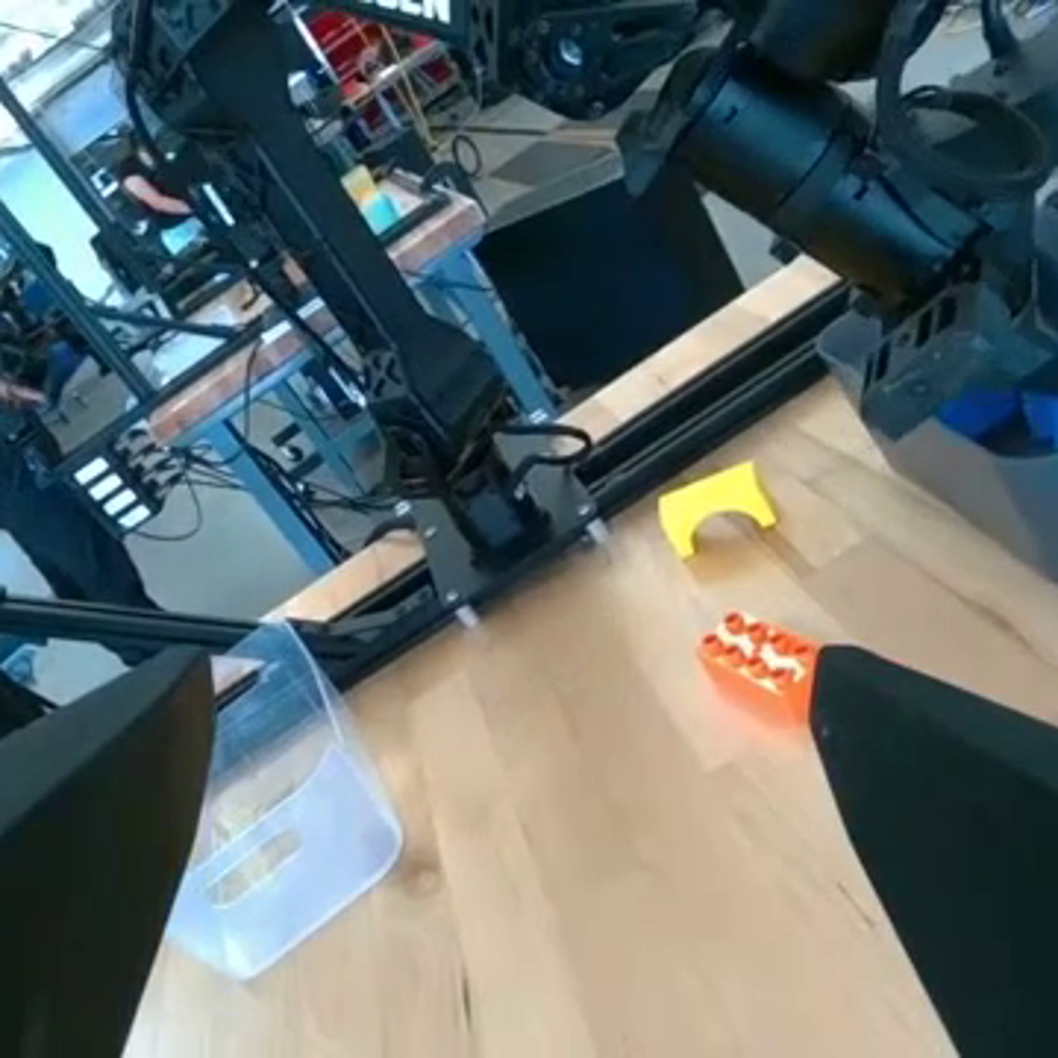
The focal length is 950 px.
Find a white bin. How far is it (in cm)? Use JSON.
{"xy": [301, 827], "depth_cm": 48.3}
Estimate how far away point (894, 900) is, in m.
0.092
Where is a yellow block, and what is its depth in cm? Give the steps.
Pixel: (730, 495)
Edges: (666, 528), (762, 492)
Size in pixels = √((762 - 666)² + (528 - 492)²) = 103 px
Real size ≈ 6.0 cm
Distance = focal length · real size / size in pixels = 950 · 6.0 / 103 = 55.3 cm
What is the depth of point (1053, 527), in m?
0.390
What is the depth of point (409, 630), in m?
0.674
